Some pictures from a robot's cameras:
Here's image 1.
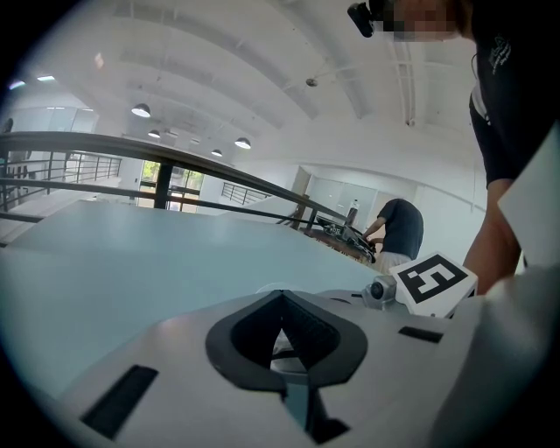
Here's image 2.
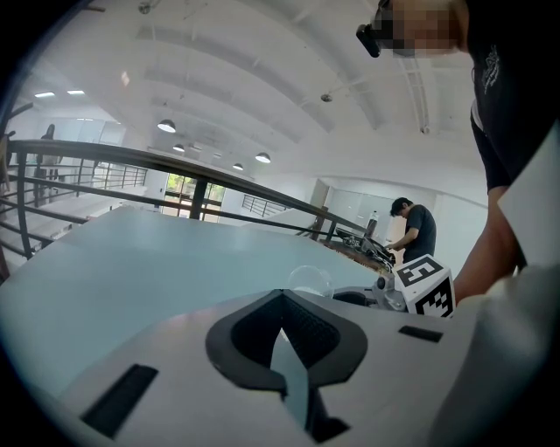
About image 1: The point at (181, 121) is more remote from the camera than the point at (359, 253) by 2.6m.
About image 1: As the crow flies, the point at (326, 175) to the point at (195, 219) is 5.0m.
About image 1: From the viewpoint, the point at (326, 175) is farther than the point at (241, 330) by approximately 4.6m.
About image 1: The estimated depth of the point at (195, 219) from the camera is 0.5m.
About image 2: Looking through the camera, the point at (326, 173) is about 3.6m away.
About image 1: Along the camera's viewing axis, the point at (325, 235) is 1.3m out.
